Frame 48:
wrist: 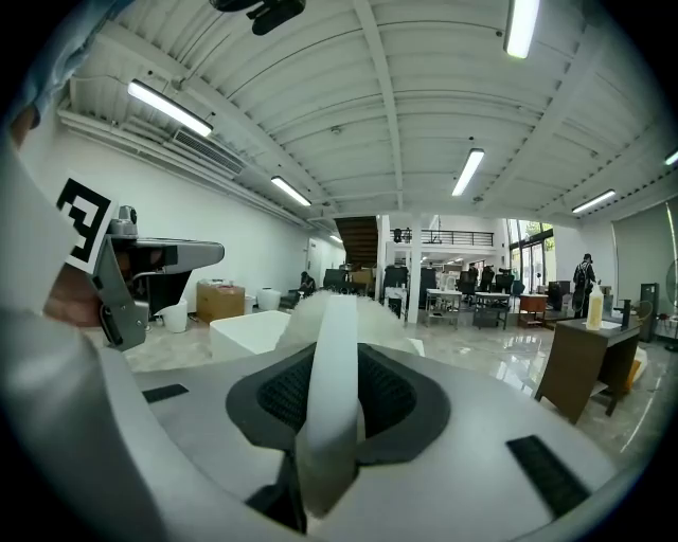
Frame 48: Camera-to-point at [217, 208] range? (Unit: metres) 2.69
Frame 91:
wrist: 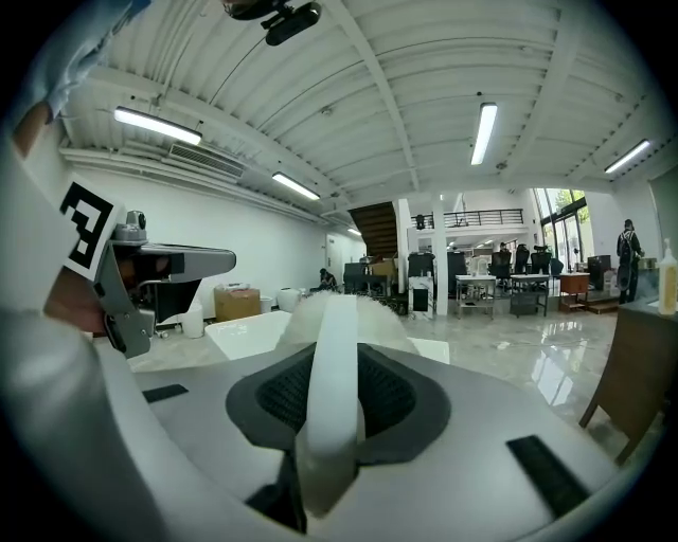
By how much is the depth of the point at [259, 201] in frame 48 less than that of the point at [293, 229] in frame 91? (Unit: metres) 1.18
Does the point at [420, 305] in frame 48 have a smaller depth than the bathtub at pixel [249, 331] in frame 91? no
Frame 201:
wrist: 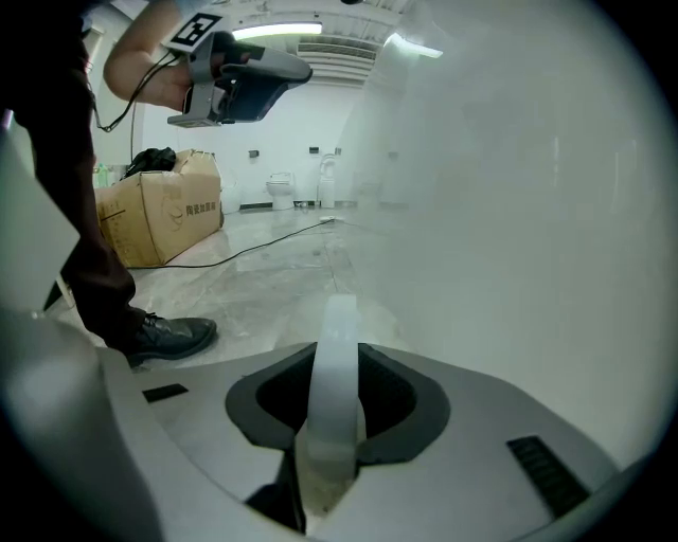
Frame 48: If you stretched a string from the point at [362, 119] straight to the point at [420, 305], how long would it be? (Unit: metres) 3.74
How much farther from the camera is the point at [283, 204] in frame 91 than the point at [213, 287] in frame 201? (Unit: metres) 3.14
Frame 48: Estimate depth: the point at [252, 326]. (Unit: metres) 1.13
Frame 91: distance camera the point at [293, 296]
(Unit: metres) 3.54
